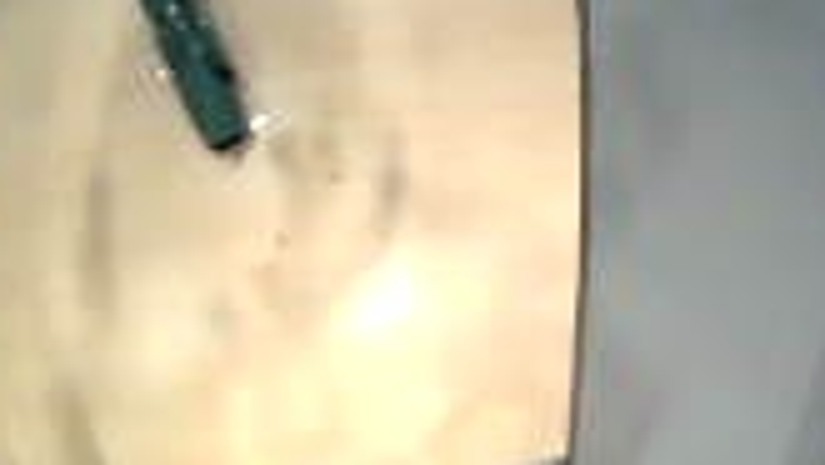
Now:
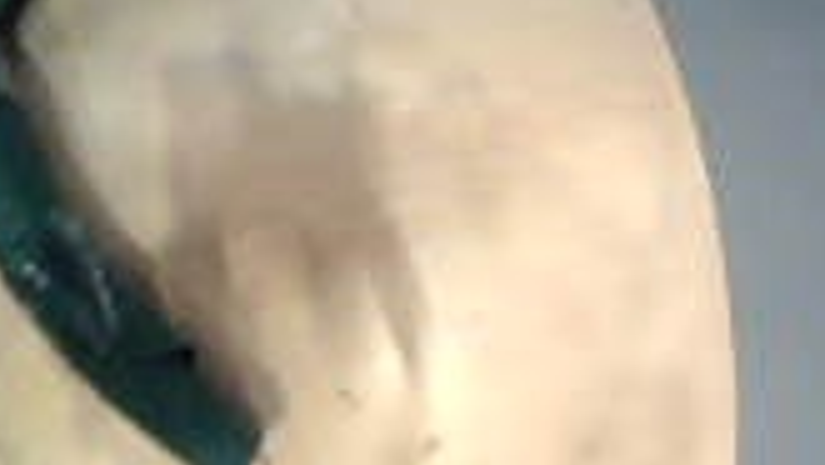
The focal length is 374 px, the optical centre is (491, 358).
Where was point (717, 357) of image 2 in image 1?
[555, 217]
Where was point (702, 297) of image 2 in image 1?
[547, 168]
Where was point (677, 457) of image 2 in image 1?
[508, 277]
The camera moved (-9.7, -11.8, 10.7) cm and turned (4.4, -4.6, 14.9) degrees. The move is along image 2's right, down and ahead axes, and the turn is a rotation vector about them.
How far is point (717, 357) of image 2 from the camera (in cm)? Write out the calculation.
Match in image 1: (555, 217)
Lens distortion: too large to triangulate
Depth ≈ 22.6 cm
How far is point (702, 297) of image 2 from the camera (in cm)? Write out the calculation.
Match in image 1: (547, 168)
Lens distortion: too large to triangulate
Depth ≈ 21.0 cm
